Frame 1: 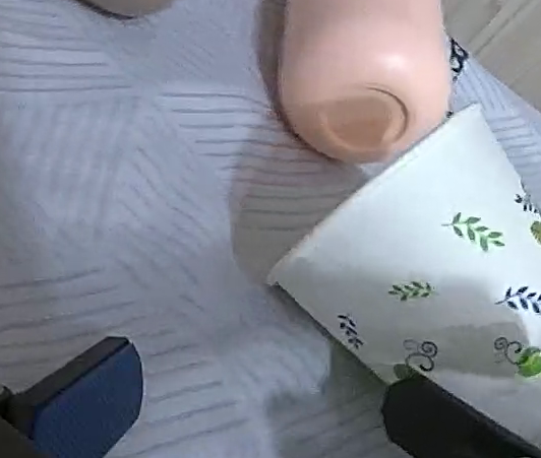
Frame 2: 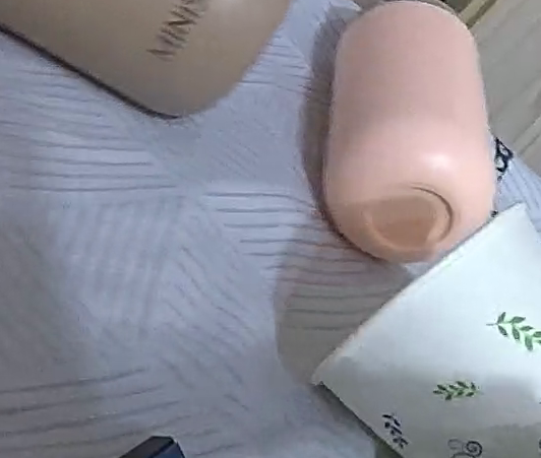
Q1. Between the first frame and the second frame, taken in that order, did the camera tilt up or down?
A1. up

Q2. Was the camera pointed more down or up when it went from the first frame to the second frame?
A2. up

